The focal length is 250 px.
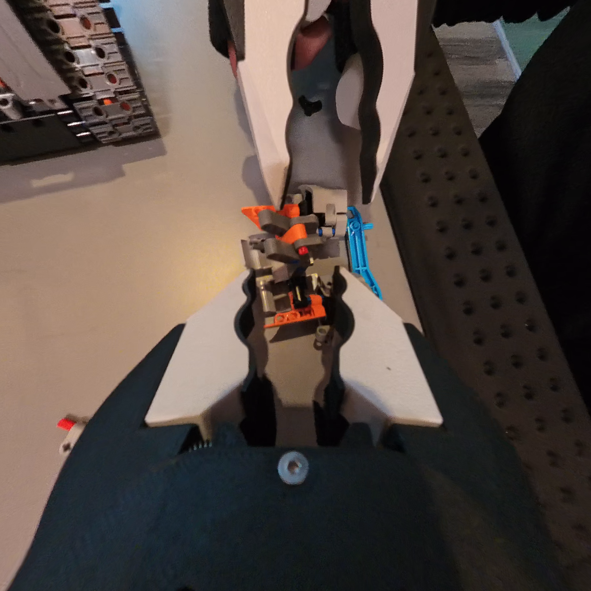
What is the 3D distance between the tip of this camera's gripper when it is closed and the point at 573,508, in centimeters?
23.6

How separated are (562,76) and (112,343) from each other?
36.0 cm

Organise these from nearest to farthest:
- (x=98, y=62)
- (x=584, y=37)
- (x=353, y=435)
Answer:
(x=353, y=435) < (x=98, y=62) < (x=584, y=37)

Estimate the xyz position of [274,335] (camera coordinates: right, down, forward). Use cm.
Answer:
(-1.5, 2.8, 17.6)

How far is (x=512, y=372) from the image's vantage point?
0.573ft

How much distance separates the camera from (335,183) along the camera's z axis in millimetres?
211

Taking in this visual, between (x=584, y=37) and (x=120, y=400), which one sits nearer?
(x=120, y=400)

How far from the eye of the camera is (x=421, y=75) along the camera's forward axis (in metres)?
0.223

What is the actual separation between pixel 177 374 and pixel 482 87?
204.7cm

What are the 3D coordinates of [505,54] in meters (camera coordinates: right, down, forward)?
(1.225, -1.405, 1.448)

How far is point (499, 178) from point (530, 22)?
2431 mm

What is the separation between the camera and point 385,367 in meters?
0.075

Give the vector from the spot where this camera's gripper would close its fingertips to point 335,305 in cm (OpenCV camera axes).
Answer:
(2.5, 2.2, 0.8)

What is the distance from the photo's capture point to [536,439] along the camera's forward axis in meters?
0.167

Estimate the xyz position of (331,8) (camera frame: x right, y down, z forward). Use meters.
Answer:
(0.021, -0.170, 0.147)

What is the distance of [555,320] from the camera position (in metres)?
0.187

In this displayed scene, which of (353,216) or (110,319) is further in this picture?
(353,216)

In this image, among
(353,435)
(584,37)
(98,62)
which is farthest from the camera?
(584,37)

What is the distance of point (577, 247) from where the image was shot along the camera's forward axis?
167 millimetres

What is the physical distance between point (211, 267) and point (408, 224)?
15.5 centimetres

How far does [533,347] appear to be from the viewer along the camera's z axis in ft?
0.594

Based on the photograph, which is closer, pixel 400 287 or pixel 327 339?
pixel 327 339

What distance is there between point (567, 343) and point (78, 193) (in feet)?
1.216

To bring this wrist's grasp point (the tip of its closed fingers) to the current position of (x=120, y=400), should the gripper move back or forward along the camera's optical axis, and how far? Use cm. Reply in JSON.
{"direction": "back", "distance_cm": 8.6}

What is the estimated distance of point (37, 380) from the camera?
15.0 cm

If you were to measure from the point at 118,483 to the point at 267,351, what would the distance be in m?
0.124

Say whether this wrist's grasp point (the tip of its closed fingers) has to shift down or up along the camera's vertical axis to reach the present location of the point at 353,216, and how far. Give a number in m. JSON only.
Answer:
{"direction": "up", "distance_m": 0.045}
